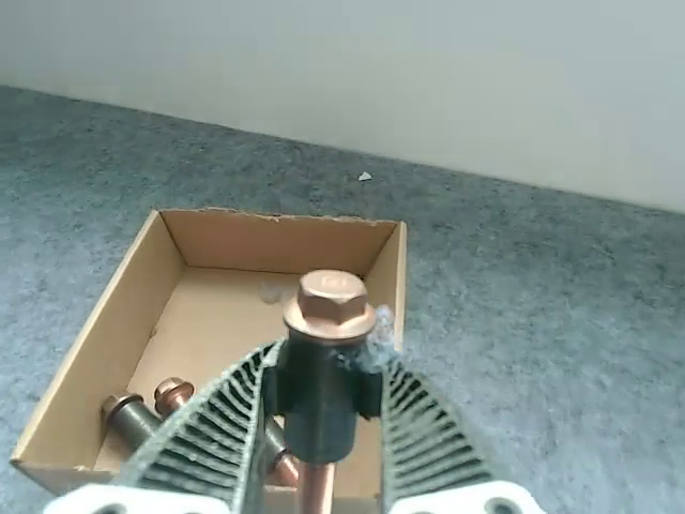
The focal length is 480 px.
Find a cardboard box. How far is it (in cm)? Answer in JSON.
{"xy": [182, 310], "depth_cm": 30.2}
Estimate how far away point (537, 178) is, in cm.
38.2
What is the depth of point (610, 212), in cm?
36.1
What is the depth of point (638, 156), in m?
0.343
